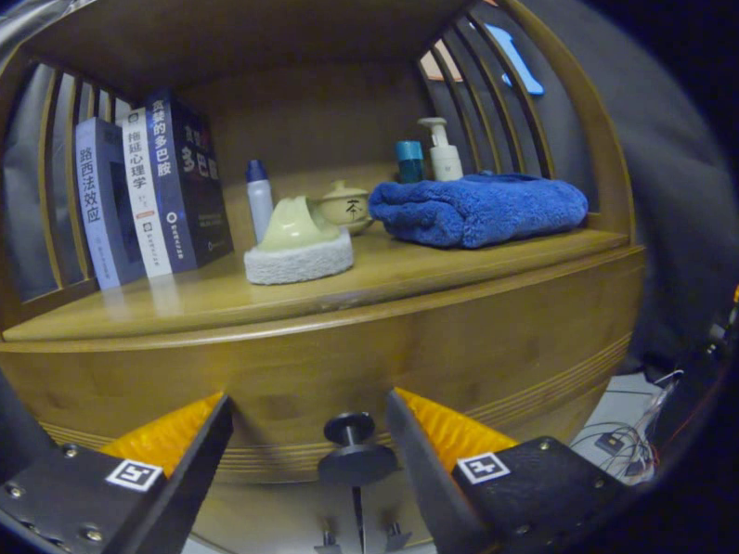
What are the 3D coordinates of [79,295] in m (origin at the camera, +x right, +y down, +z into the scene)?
(-0.299, 0.021, 0.209)

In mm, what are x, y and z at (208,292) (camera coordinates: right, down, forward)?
(-104, 12, 179)

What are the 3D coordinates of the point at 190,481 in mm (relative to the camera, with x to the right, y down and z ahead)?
(-52, 76, 63)

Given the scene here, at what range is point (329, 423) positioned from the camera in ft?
0.454

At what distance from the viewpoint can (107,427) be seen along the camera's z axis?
4.54 inches

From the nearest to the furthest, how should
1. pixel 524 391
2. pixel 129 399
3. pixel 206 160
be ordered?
pixel 129 399 → pixel 524 391 → pixel 206 160

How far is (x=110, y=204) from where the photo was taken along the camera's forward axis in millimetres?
242

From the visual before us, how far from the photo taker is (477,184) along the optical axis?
0.211m

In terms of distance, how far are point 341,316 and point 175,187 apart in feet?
0.892

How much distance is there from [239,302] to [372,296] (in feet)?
0.226

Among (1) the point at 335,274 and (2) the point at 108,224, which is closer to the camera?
(1) the point at 335,274

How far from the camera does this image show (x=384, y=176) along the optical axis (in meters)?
0.482

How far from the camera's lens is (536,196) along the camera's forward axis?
209 mm

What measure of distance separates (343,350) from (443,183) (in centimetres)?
16.1

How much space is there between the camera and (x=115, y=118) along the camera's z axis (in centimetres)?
29.7

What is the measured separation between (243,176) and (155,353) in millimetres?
396

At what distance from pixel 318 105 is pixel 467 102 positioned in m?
0.242

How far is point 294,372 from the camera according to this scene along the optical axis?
133 mm

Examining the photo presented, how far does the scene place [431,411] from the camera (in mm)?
119

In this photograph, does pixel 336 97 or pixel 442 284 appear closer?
pixel 442 284

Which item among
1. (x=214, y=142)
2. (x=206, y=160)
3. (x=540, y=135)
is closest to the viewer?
(x=540, y=135)

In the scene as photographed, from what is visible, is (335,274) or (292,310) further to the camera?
(335,274)

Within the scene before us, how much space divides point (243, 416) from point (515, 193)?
245mm
